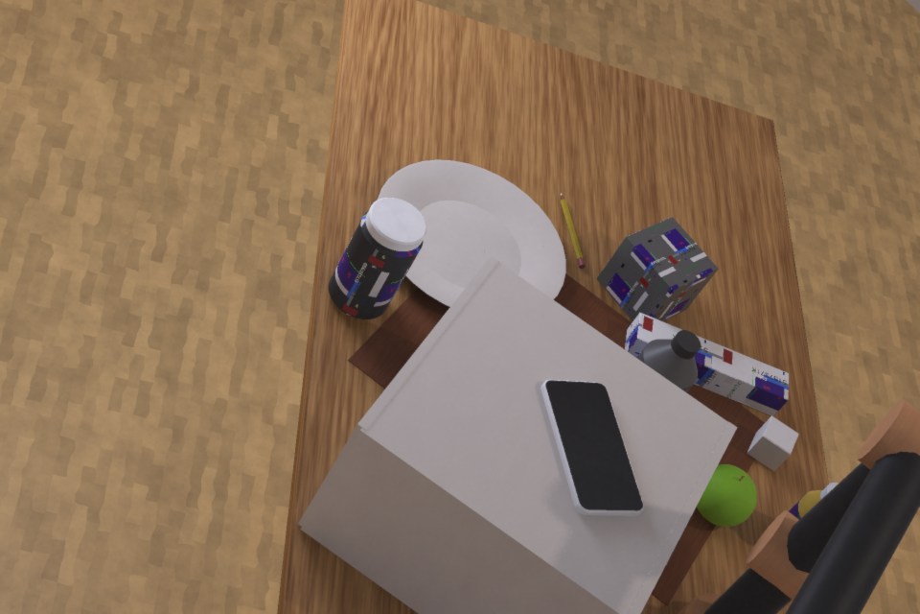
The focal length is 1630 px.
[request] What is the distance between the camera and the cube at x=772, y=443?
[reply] Approximately 1.88 metres
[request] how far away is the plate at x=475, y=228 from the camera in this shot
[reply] Approximately 1.96 metres
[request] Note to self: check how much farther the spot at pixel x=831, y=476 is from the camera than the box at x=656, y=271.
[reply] Approximately 1.40 metres
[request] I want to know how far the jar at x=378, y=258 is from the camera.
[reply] Approximately 1.72 metres
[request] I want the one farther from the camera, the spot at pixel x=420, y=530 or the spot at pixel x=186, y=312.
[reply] The spot at pixel x=186, y=312
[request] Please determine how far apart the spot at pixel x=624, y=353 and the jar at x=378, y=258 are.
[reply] Approximately 0.28 metres
